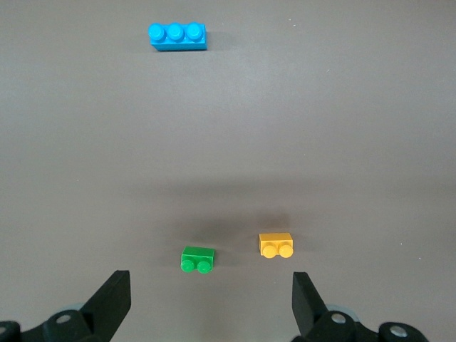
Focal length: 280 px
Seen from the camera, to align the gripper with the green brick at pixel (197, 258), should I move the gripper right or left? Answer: left
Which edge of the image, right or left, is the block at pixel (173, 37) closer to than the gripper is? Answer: left
